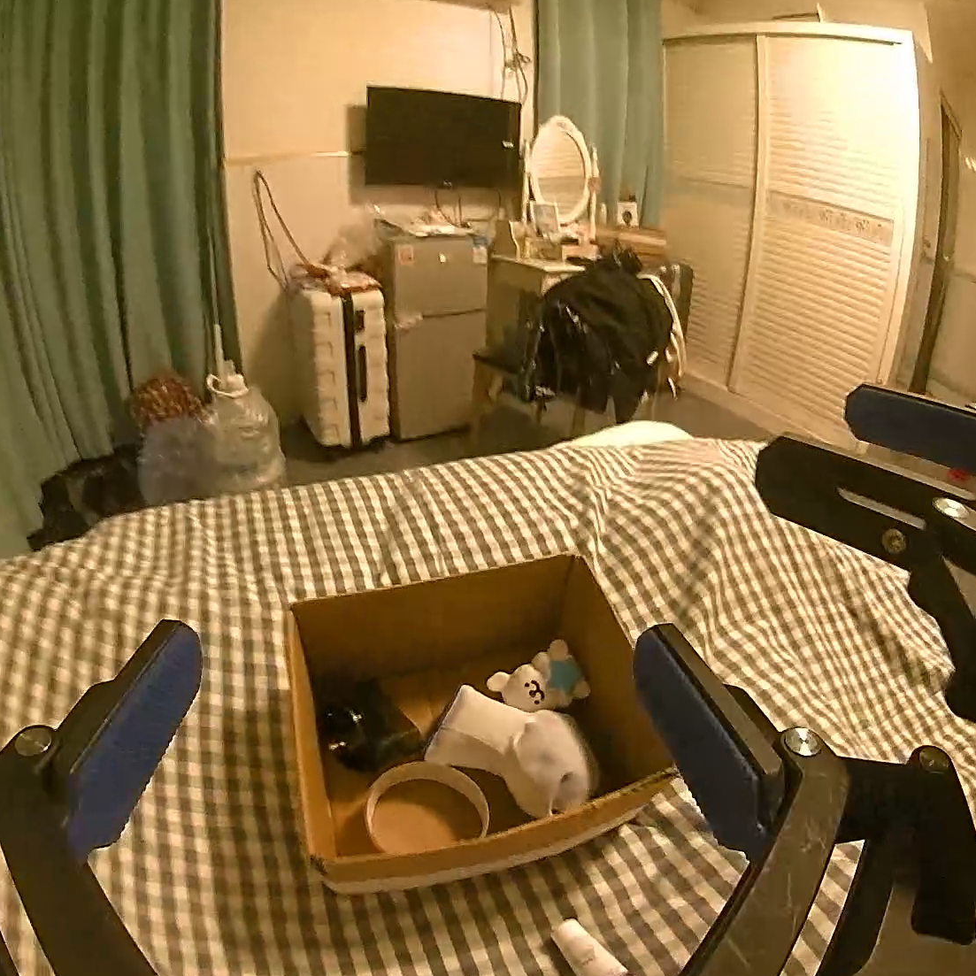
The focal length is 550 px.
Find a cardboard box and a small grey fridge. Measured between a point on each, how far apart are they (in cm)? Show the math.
Cardboard box: at (434, 636), depth ≈ 40.8 cm
Small grey fridge: at (434, 277), depth ≈ 192.2 cm
Offset across the image ≈ 85.3 cm
Depth offset = 192.2 - 40.8 = 151.4 cm
Total distance = √(offset across the image² + depth offset²) = √(85.3² + 151.4²) = 173.8 cm
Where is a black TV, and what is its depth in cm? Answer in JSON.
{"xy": [419, 137], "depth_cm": 194.2}
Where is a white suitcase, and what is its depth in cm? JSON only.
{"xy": [341, 341], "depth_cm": 184.0}
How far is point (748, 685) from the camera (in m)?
0.354
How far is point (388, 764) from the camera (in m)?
0.352
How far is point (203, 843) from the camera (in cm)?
28.9
